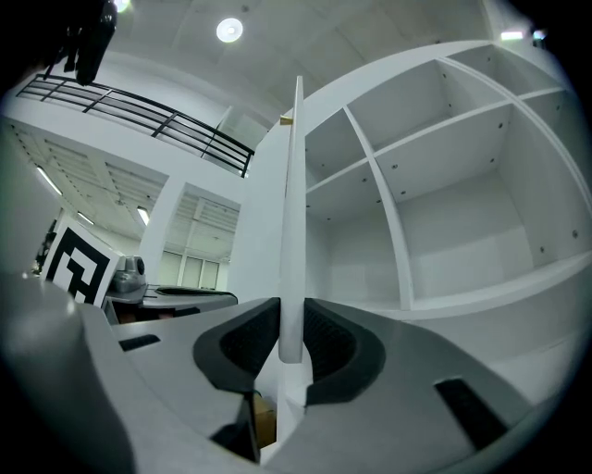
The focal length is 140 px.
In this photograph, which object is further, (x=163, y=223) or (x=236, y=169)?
(x=236, y=169)

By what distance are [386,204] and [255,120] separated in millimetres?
3761

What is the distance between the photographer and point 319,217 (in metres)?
0.524

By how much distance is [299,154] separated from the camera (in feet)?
0.461

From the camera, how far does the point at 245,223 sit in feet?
4.943

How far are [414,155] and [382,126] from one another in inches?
13.12

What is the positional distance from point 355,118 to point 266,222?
896 mm

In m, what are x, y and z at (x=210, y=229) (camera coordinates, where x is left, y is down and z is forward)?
(1.767, -0.087, 2.747)

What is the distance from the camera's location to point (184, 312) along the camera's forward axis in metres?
0.093

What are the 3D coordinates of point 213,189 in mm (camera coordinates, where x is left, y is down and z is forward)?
(999, -550, 1575)

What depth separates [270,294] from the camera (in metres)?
0.808

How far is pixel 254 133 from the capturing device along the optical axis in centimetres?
303.7

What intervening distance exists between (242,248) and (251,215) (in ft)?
1.183

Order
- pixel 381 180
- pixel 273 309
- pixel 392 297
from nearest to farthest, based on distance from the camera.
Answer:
pixel 273 309 < pixel 381 180 < pixel 392 297

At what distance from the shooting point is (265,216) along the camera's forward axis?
116.5 centimetres

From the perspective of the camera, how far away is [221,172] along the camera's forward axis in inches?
66.11

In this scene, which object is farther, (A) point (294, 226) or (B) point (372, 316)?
(A) point (294, 226)

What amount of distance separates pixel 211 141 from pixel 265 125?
61.72 inches

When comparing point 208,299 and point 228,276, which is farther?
point 228,276

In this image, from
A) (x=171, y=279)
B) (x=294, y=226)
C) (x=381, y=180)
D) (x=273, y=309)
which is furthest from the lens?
(x=171, y=279)

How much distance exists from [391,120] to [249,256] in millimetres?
1283

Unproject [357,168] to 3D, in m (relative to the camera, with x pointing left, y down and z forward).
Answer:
(-0.152, -0.152, 0.297)

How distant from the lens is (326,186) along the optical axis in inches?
14.36
